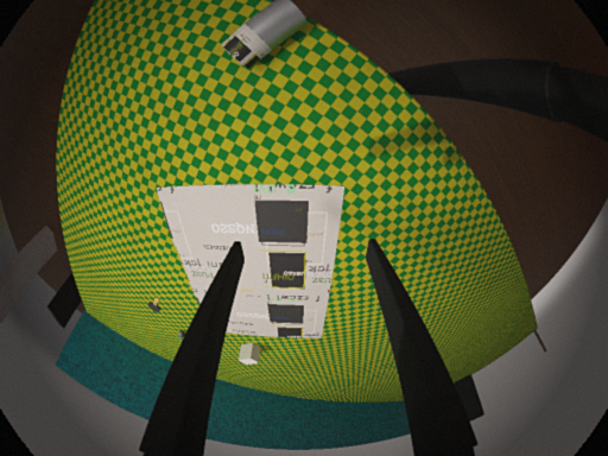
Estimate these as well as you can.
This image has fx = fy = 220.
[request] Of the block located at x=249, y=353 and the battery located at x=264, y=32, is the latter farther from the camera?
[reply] No.
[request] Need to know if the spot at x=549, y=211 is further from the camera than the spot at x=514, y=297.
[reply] Yes.
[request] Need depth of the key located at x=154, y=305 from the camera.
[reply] 13 in.
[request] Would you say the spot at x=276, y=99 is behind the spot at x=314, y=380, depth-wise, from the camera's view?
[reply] No.
